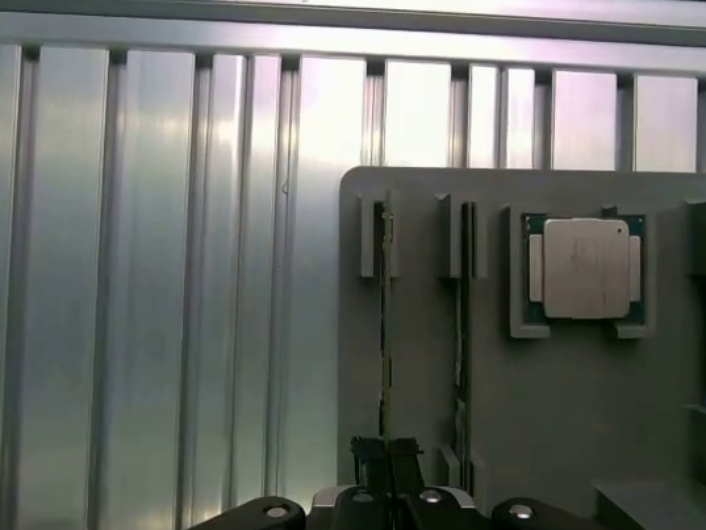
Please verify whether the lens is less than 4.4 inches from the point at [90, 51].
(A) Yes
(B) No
(B)
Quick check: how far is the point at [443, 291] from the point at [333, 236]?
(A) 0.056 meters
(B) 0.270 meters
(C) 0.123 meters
(A)
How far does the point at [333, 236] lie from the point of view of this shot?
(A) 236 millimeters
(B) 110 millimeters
(A)
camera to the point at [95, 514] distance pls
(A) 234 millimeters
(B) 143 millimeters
(A)
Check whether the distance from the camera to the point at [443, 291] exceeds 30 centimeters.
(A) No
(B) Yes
(A)
